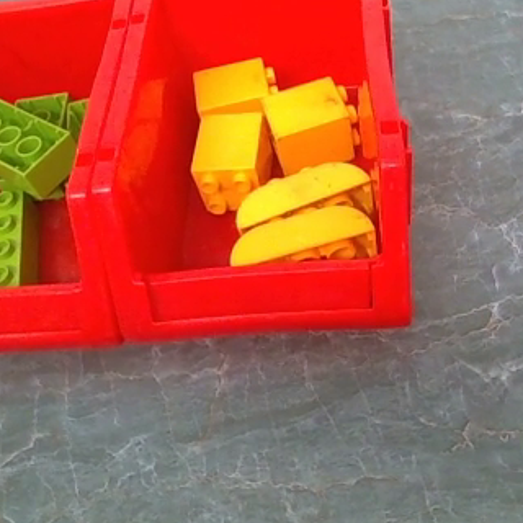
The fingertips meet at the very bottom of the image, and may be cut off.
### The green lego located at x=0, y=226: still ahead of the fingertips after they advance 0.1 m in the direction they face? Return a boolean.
true

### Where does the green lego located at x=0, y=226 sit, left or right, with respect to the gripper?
left

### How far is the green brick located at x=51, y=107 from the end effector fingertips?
0.336 m

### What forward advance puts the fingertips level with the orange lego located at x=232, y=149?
0.236 m

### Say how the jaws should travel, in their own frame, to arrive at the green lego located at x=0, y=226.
left by 0.159 m; down by 0.045 m; forward by 0.228 m

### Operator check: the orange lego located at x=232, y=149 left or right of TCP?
left

